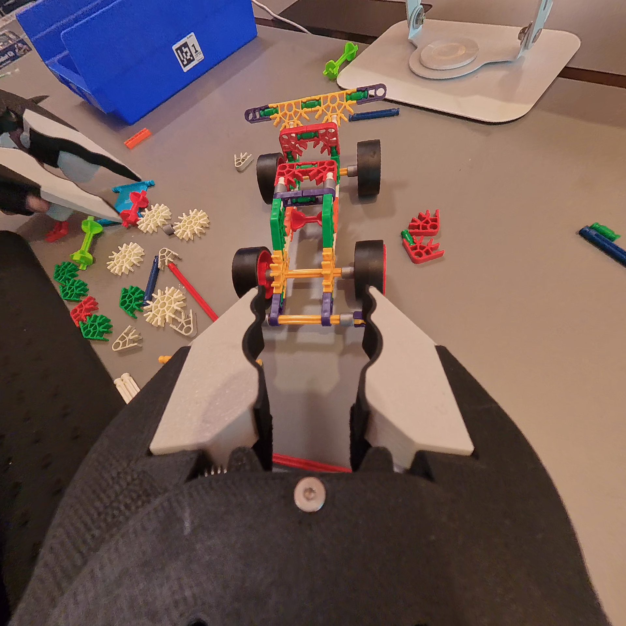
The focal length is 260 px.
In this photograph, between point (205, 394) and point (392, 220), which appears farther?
point (392, 220)

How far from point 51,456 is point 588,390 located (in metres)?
0.342

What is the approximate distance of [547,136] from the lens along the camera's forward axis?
238mm

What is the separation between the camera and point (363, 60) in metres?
0.343

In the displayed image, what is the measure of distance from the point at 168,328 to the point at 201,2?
18.36 inches

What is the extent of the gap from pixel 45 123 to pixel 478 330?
1.458 ft

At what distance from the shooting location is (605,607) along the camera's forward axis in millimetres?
119

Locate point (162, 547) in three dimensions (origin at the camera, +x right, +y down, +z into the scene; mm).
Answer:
(-24, 38, 43)

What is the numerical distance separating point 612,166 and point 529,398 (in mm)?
211

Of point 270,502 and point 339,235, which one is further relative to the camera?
point 339,235

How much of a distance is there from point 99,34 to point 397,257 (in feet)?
1.466

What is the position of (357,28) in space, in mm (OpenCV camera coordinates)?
(66, -422, 389)

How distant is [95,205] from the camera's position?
0.889 ft

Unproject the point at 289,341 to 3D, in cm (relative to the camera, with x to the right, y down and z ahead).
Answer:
(-1.8, 2.2, 20.3)

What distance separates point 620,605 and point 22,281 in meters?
0.482

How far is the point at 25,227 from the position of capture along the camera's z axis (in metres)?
0.333

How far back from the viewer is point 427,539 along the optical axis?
4.4 cm

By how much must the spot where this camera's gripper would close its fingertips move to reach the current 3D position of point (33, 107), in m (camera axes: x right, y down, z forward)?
(-0.283, -0.193, 0.113)

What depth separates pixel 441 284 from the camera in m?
0.199

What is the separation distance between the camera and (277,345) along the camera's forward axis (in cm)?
20.3

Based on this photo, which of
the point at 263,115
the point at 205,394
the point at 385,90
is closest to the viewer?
the point at 205,394

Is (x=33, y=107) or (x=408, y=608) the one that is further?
(x=33, y=107)

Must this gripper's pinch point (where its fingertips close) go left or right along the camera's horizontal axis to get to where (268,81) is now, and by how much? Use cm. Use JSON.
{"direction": "left", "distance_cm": 6.4}

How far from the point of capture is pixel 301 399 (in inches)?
7.19

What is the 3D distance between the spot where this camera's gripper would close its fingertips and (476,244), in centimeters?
14.5

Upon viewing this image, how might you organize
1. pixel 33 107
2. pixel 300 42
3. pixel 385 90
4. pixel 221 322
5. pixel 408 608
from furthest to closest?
1. pixel 300 42
2. pixel 33 107
3. pixel 385 90
4. pixel 221 322
5. pixel 408 608

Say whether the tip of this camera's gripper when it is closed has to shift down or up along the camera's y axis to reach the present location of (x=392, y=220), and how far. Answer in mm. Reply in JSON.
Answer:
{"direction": "up", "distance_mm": 67}
